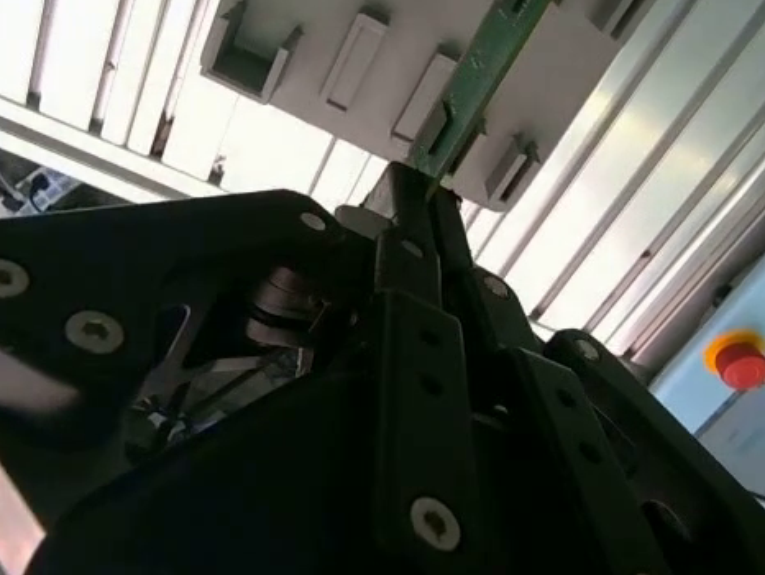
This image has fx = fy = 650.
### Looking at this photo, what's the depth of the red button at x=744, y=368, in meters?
0.397

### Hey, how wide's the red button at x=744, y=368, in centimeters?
3.2

